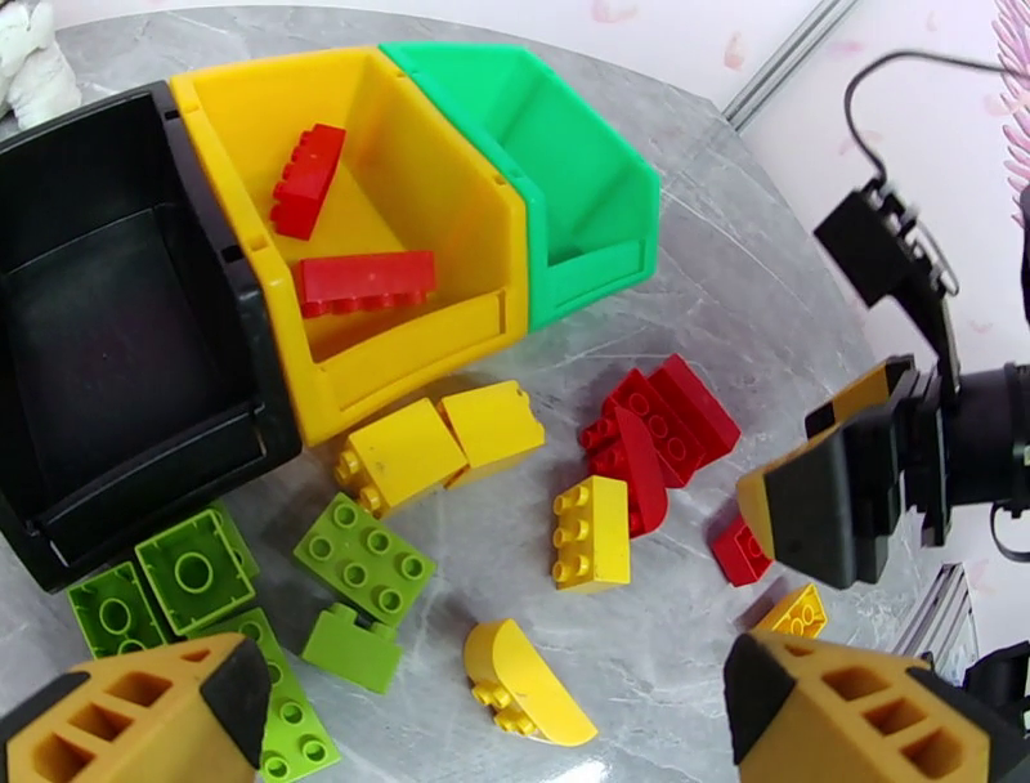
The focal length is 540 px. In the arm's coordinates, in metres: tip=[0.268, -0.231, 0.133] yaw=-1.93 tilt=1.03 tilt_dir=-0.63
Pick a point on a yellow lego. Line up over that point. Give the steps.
Yellow lego: pixel (513, 680)
Going straight down, the gripper lands at: (388, 665)
Error right in the image ≈ 0.048 m
Error up in the image ≈ -0.005 m
Image right, in the arm's axes = (cos(yaw), sin(yaw)) = (cos(-1.93), sin(-1.93)) = (-0.352, -0.936)
Image up, in the arm's axes = (-sin(yaw), cos(yaw)) = (0.936, -0.352)
Move = error right · image right + error up · image up = 0.048 · (-0.352, -0.936) + (-0.005) · (0.936, -0.352) = (-0.022, -0.043) m
Target = tip + move = (0.268, -0.231) + (-0.022, -0.043) = (0.246, -0.274) m
Distance to move = √((-0.022)² + (-0.043)²) = 0.048 m
Already lined up (within 0.02 m)? 0.048 ≥ 0.02, so no
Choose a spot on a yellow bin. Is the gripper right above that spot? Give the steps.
Yellow bin: pixel (412, 188)
Going straight down, the gripper lands at: (388, 665)
Error right in the image ≈ -0.012 m (measured parallel to the ground, though from here the point appears right of the landing spot)
Error up in the image ≈ 0.220 m
Image right, in the arm's axes = (cos(yaw), sin(yaw)) = (cos(-1.93), sin(-1.93)) = (-0.352, -0.936)
Image up, in the arm's axes = (-sin(yaw), cos(yaw)) = (0.936, -0.352)
Move = error right · image right + error up · image up = -0.012 · (-0.352, -0.936) + 0.220 · (0.936, -0.352) = (0.210, -0.066) m
Target = tip + move = (0.268, -0.231) + (0.210, -0.066) = (0.478, -0.297) m
Distance to move = √(0.210² + (-0.066)²) = 0.220 m
Lined up (within 0.02 m)? 0.220 ≥ 0.02, so no
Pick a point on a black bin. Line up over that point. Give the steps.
Black bin: pixel (144, 403)
Going straight down, the gripper lands at: (388, 665)
Error right in the image ≈ -0.111 m
Error up in the image ≈ 0.091 m
Image right, in the arm's axes = (cos(yaw), sin(yaw)) = (cos(-1.93), sin(-1.93)) = (-0.352, -0.936)
Image up, in the arm's axes = (-sin(yaw), cos(yaw)) = (0.936, -0.352)
Move = error right · image right + error up · image up = -0.111 · (-0.352, -0.936) + 0.091 · (0.936, -0.352) = (0.124, 0.072) m
Target = tip + move = (0.268, -0.231) + (0.124, 0.072) = (0.392, -0.159) m
Distance to move = √(0.124² + 0.072²) = 0.143 m
Already lined up (within 0.02 m)? 0.143 ≥ 0.02, so no
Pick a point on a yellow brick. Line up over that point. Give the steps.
Yellow brick: pixel (406, 452)
Going straight down, the gripper lands at: (388, 665)
Error right in the image ≈ 0.003 m
Error up in the image ≈ 0.081 m
Image right, in the arm's axes = (cos(yaw), sin(yaw)) = (cos(-1.93), sin(-1.93)) = (-0.352, -0.936)
Image up, in the arm's axes = (-sin(yaw), cos(yaw)) = (0.936, -0.352)
Move = error right · image right + error up · image up = 0.003 · (-0.352, -0.936) + 0.081 · (0.936, -0.352) = (0.075, -0.031) m
Target = tip + move = (0.268, -0.231) + (0.075, -0.031) = (0.343, -0.262) m
Distance to move = √(0.075² + (-0.031)²) = 0.081 m
Already lined up (within 0.02 m)? 0.081 ≥ 0.02, so no
